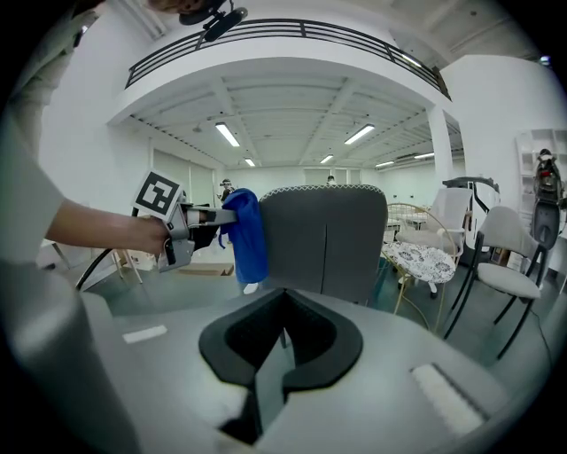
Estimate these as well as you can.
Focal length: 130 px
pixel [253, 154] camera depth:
14.7 ft
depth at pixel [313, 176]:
18.1 ft
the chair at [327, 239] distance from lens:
1.0 ft
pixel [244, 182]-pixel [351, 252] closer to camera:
pixel [351, 252]
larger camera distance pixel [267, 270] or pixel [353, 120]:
pixel [353, 120]
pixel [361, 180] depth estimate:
18.2 ft
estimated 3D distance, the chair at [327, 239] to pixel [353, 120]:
11.9 ft
